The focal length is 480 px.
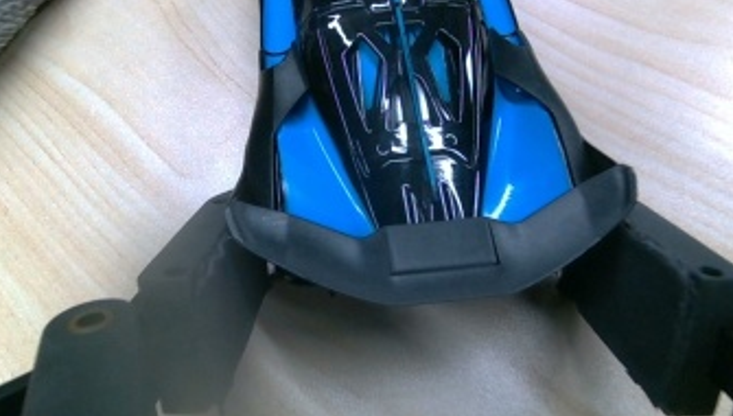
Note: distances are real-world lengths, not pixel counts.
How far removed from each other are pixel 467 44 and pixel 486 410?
0.07m

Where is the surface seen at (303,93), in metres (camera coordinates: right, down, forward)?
(-0.012, -0.022, 0.092)

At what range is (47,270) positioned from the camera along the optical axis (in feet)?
0.36

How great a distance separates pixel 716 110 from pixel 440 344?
101 mm

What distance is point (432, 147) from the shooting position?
3.48 inches

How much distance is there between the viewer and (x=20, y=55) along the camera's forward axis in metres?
0.14

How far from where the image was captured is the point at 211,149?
0.12 metres

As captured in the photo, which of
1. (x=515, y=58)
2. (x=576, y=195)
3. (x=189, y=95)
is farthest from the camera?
(x=189, y=95)

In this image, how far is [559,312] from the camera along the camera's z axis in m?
0.10

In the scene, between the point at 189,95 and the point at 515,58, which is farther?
the point at 189,95

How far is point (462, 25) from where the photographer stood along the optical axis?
9.9 centimetres

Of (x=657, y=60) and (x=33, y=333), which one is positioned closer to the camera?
(x=33, y=333)

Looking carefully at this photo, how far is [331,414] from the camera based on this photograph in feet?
0.31

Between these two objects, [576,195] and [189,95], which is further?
[189,95]

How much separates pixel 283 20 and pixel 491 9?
49mm

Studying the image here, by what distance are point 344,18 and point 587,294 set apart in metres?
0.07

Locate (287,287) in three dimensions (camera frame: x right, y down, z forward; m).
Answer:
(-0.017, 0.018, 0.107)

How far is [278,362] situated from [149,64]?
97 millimetres

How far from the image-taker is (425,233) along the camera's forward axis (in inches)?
2.80

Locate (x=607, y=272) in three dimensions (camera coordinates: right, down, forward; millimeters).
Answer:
(40, 11, 78)

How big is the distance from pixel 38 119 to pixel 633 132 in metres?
0.16

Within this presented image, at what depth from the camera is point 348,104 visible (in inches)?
3.71

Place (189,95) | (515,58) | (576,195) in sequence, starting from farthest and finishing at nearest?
(189,95)
(515,58)
(576,195)
